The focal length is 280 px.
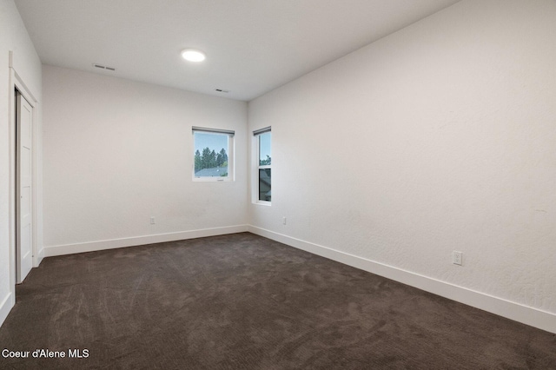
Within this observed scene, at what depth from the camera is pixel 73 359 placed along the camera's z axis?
168cm

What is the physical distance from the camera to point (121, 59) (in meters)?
3.65

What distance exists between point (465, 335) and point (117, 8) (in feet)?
12.8

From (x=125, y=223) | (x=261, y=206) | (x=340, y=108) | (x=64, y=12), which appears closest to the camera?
(x=64, y=12)

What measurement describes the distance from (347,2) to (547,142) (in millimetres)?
1938

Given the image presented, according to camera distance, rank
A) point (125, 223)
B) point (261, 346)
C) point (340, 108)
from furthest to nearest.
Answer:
point (125, 223) → point (340, 108) → point (261, 346)

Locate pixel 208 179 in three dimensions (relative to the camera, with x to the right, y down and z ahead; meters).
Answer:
(-1.34, -0.11, 5.34)

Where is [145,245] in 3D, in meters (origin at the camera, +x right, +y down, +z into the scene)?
(-2.16, 0.98, 4.55)

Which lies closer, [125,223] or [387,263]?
[387,263]

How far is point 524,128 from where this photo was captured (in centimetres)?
214

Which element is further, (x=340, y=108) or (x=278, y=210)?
(x=278, y=210)

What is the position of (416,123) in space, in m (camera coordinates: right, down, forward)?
(1.41, -0.62, 2.83)

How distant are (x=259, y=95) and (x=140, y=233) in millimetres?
3208

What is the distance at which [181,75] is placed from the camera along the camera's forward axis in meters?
4.24

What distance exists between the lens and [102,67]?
12.9 feet

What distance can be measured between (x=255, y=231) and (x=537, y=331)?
4161 millimetres

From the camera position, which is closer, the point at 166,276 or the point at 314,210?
the point at 166,276

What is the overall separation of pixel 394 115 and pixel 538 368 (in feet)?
7.57

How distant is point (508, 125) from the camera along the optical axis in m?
2.21

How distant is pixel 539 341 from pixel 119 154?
5.16 metres

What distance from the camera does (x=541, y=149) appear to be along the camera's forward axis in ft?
6.76

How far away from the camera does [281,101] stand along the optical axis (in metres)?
4.73

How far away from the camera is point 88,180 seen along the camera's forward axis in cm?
414
